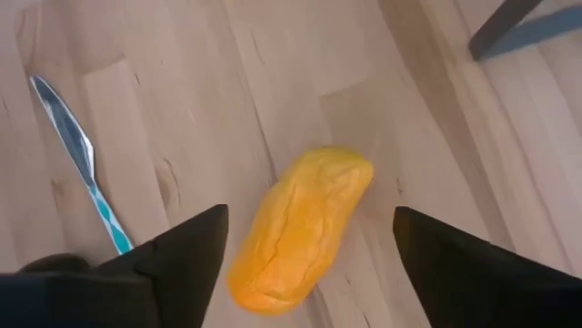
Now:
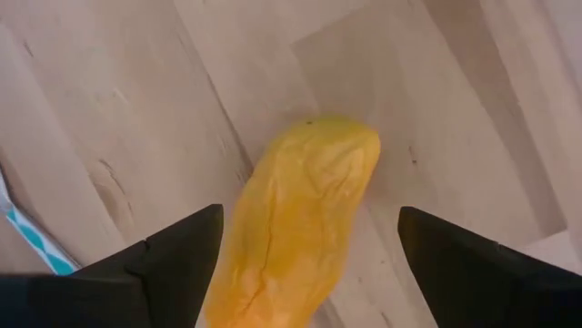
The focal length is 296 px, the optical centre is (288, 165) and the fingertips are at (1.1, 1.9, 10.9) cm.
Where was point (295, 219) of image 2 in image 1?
[305, 209]
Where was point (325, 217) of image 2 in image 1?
[327, 211]
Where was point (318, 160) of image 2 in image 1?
[326, 172]
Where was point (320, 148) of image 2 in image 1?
[329, 164]
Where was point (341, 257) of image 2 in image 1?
[334, 245]
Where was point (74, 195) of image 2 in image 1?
[140, 182]
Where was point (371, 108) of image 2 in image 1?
[370, 147]
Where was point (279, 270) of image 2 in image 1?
[289, 244]
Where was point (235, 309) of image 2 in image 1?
[252, 270]
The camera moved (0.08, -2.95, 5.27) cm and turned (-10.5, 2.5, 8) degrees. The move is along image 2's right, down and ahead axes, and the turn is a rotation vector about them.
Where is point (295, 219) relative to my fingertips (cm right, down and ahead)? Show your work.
Same point in image 1: (305, 209)
Lens distortion: small
With the camera's turn undone = (305, 209) rotated by (10.5, -2.5, -8) degrees = (294, 153)
Shift in y = 153 − 219 = -66 px
Pixels from centre = 153 − 165 = -12 px
Depth = (focal length × move down − pixels from centre × move ahead) / shift = (296 × (-2.95) − (-12) × 5.27) / (-66) = (-873.2 − (-63.24)) / (-66) = -809.96 / (-66) = 12.3 cm
Right of the camera = (x − centre x) × depth / focal length = (295 − 288) × 12.3 / 296 = 0.3 cm
Down from the camera = (y − centre y) × depth / focal length = (219 − 165) × 12.3 / 296 = 2.2 cm
From the fingertips = (right, down, depth) − fingertips = (0.3, 2.2, 12.3) − (1.1, 1.9, 10.9) = (-0.8, 0.3, 1.4) cm
Between the fingers? maybe
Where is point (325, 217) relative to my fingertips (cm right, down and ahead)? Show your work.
Same point in image 1: (327, 211)
Lens distortion: small
With the camera's turn undone = (327, 211) rotated by (10.5, -2.5, -8) degrees = (316, 152)
Shift in y = 152 − 217 = -65 px
Pixels from centre = 152 − 165 = -13 px
Depth = (focal length × move down − pixels from centre × move ahead) / shift = (296 × (-2.95) − (-13) × 5.27) / (-65) = (-873.2 − (-68.51)) / (-65) = -804.69 / (-65) = 12.4 cm
Right of the camera = (x − centre x) × depth / focal length = (325 − 288) × 12.4 / 296 = 1.6 cm
Down from the camera = (y − centre y) × depth / focal length = (217 − 165) × 12.4 / 296 = 2.2 cm
From the fingertips = (right, down, depth) − fingertips = (1.6, 2.2, 12.4) − (1.1, 1.9, 10.9) = (0.5, 0.3, 1.5) cm
Between the fingers? maybe
